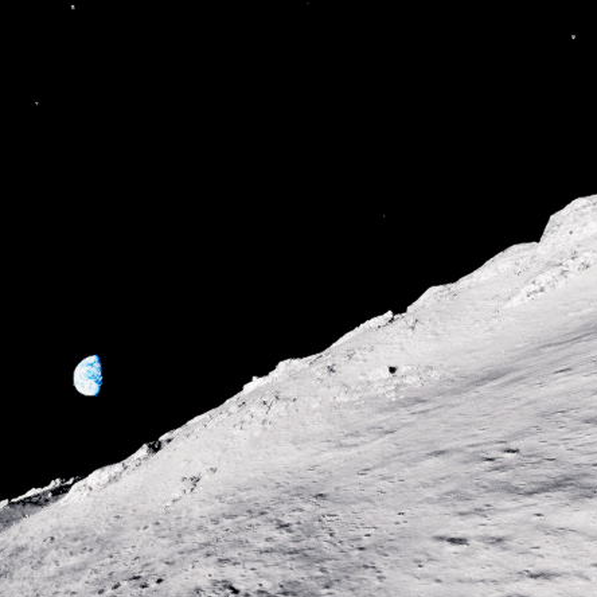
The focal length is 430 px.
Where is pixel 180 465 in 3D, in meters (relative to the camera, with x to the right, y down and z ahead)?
(-12.47, 18.06, 44.83)

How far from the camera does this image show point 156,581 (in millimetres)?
19831

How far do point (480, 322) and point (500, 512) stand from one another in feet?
123

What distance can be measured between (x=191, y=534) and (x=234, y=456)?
1442 centimetres

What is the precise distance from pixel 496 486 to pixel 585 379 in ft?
33.4

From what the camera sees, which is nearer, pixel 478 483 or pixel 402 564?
pixel 402 564

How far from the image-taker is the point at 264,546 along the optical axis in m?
18.5

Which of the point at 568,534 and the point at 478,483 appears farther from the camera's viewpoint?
the point at 478,483

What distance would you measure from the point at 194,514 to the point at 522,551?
2567 cm

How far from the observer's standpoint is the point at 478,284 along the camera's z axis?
6425cm

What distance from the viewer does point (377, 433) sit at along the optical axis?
97.6ft

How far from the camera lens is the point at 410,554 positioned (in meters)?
13.2

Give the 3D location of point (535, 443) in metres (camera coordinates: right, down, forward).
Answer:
(10.05, 6.18, 17.12)

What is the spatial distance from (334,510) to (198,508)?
16.8 meters

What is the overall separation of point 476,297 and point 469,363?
67.1ft

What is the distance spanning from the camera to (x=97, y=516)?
1631 inches

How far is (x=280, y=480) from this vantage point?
29.0 m

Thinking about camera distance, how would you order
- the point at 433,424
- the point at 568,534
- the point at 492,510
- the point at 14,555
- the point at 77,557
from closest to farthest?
1. the point at 568,534
2. the point at 492,510
3. the point at 433,424
4. the point at 77,557
5. the point at 14,555

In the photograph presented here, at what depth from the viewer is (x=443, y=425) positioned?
2459 cm

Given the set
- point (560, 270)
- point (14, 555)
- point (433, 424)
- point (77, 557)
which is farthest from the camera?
point (560, 270)

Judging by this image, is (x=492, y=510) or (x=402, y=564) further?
(x=492, y=510)

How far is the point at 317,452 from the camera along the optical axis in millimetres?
32121

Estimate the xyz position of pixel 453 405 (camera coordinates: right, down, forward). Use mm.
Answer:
(10637, 7436, 28240)
